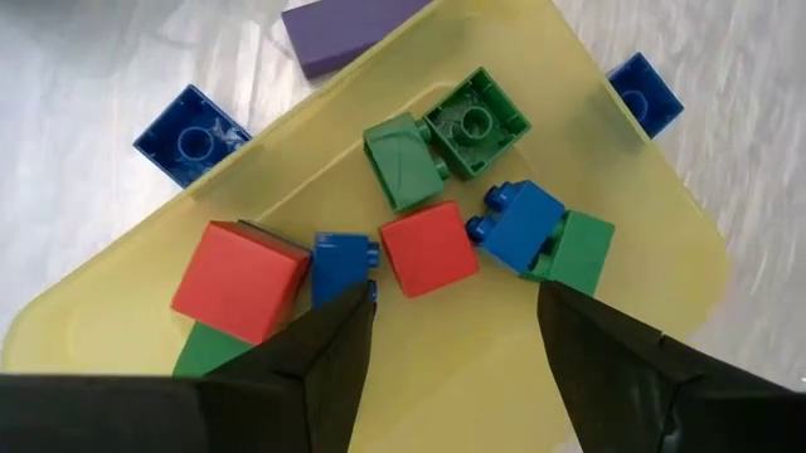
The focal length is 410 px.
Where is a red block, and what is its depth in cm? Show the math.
Pixel: (426, 243)
Edge pixels: (392, 264), (466, 235)
Apparent size = sqrt((466 - 392)^2 + (264 - 235)^2) = 79 px
Physical size: about 2.9 cm
Depth = focal length * physical size / apparent size = 410 * 2.9 / 79 = 15.1 cm
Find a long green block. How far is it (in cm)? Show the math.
Pixel: (569, 263)
Edge pixels: (546, 242), (603, 262)
Apparent size = sqrt((603 - 546)^2 + (262 - 242)^2) = 60 px
Physical size: about 2.3 cm
Depth = focal length * physical size / apparent size = 410 * 2.3 / 60 = 15.7 cm
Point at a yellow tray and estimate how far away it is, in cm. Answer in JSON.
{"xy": [462, 397], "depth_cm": 18.8}
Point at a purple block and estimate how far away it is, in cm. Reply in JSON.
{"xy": [336, 27], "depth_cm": 16.7}
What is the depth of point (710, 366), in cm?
6.1
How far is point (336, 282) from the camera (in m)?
0.148
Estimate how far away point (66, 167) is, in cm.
17.0
